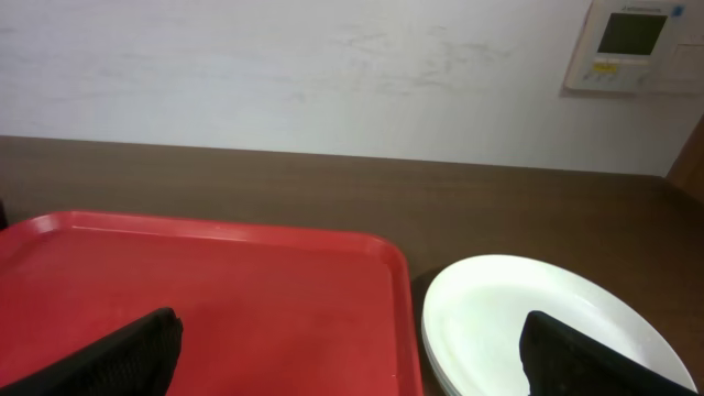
(1) What's the distance from my viewpoint to the wall control panel @ (630, 44)? Reply in plain English.
Solution: The range from the camera to the wall control panel @ (630, 44) is 0.527 meters.
(2) I want to know how far the surface at (408, 293) is from the camera. Reply in plain English.
Solution: The surface at (408, 293) appears at a camera distance of 0.326 meters.
(3) From where this photo was taken, how far away is the surface at (647, 17)? Reply in plain English.
Solution: The depth of the surface at (647, 17) is 0.508 meters.
